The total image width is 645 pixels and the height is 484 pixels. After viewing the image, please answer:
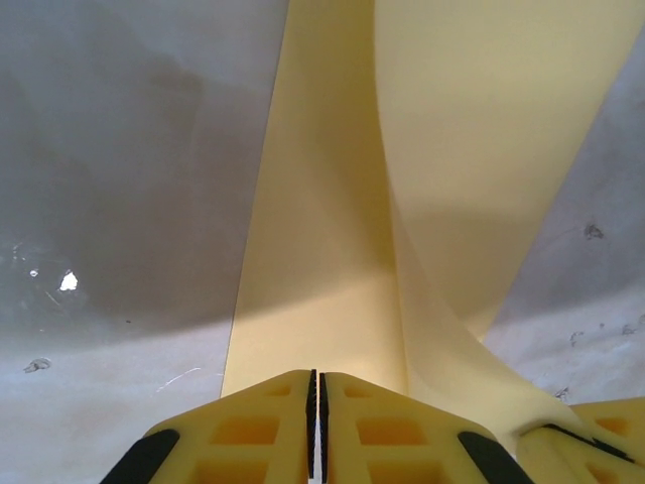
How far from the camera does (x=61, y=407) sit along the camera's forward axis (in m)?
0.10

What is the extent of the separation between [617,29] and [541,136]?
0.109 ft

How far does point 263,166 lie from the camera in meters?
0.09

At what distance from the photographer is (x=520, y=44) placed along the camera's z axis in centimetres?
10.1

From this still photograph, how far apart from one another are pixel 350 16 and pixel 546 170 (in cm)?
8.0

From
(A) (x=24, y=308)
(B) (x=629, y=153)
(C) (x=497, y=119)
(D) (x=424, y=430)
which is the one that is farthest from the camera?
(B) (x=629, y=153)

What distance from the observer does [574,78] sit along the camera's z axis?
111 mm

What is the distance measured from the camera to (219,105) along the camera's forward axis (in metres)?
0.08

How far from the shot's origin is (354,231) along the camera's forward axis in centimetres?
10.8

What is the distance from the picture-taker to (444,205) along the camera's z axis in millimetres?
115

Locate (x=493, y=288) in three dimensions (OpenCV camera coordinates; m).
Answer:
(0.062, 0.015, 0.139)

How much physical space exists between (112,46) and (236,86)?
23mm

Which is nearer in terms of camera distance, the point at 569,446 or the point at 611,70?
the point at 569,446

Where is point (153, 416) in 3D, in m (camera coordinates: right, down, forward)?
(-0.046, 0.049, 0.112)

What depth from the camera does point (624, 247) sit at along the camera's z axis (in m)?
0.16

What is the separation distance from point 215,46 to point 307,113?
0.02 metres

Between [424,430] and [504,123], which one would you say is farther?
[504,123]

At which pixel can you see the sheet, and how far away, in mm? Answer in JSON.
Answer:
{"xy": [312, 252], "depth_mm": 106}
